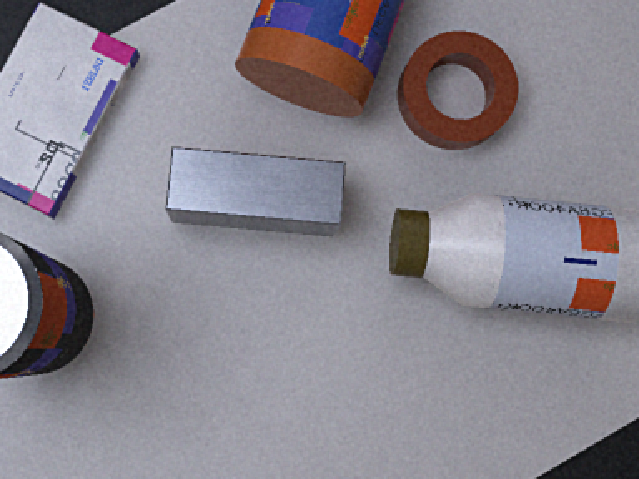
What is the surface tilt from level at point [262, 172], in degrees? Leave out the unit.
0

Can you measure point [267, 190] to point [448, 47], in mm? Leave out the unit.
115

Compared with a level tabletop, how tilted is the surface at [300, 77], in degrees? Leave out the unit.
89

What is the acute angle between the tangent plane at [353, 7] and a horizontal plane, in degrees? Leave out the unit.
20

